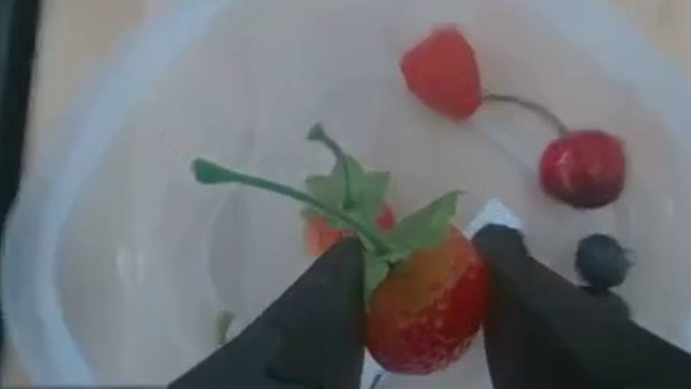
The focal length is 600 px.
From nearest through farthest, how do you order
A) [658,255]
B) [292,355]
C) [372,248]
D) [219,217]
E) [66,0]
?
[292,355]
[372,248]
[658,255]
[219,217]
[66,0]

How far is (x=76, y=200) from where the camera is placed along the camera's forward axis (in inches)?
8.96

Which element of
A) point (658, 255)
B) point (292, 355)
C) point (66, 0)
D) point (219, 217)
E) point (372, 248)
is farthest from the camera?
point (66, 0)

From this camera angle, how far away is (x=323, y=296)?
0.080 metres

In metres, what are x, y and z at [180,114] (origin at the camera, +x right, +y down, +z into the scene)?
(-0.060, -0.029, 0.220)

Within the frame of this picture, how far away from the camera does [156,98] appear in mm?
224

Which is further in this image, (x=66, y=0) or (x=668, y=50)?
(x=66, y=0)

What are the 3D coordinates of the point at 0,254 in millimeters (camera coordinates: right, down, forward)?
(-128, 22, 230)

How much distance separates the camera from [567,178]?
16.2 centimetres

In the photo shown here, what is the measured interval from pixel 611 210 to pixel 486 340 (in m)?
0.100

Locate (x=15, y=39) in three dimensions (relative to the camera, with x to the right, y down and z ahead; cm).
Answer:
(-12.9, -6.1, 23.8)

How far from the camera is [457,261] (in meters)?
0.095

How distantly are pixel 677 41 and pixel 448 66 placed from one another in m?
0.078

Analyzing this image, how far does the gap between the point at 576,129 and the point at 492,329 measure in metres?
0.109

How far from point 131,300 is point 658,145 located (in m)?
0.186

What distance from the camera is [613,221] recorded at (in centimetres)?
17.8

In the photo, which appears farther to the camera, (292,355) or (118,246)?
(118,246)

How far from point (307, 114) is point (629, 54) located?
107 mm

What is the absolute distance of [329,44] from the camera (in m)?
0.207

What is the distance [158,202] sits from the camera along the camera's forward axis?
0.220 m

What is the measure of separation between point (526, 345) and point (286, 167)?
138 mm

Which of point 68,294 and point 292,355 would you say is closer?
point 292,355

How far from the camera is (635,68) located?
0.185 meters
